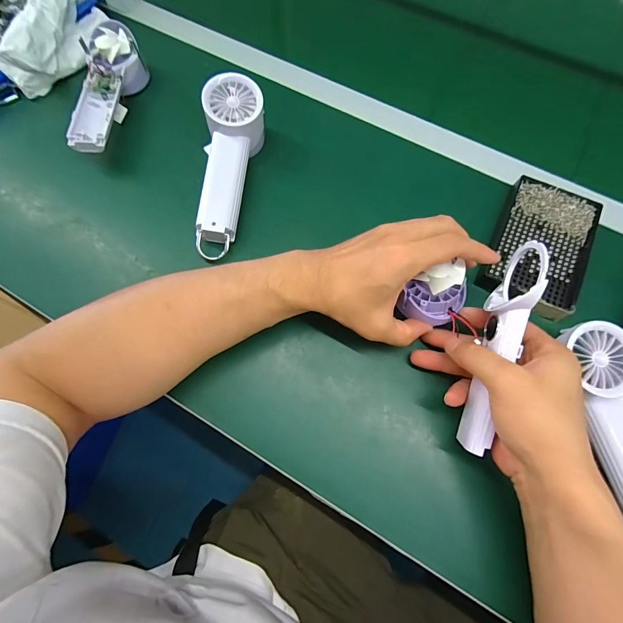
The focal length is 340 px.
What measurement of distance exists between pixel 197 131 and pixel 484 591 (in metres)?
0.561

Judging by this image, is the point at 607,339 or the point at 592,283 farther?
the point at 592,283

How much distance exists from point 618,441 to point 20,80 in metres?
0.750

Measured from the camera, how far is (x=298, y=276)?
0.919ft

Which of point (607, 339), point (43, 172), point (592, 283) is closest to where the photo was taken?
point (607, 339)

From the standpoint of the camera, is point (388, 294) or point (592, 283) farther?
point (592, 283)

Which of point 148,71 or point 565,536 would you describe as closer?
point 565,536

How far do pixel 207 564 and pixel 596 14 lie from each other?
3.726ft

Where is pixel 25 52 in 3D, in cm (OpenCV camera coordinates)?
(-34.6, -31.4, 40.7)

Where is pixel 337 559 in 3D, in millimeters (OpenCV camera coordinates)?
(32, 308, 419)

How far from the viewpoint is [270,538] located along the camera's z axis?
1.313 ft

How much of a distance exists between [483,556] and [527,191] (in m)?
0.357

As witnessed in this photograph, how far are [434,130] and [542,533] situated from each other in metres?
0.414

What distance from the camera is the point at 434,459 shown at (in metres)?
0.301

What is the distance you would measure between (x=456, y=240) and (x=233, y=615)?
39.8cm

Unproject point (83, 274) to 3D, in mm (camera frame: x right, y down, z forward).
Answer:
(-253, -41, 373)

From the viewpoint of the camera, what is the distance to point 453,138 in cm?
40.7

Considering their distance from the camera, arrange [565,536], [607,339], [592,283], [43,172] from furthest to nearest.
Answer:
1. [43,172]
2. [592,283]
3. [607,339]
4. [565,536]

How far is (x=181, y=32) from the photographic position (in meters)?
0.471

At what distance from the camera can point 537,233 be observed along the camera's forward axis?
0.359 metres

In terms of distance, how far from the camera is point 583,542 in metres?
0.208

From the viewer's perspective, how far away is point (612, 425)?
289 millimetres

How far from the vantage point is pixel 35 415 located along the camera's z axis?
0.735 feet
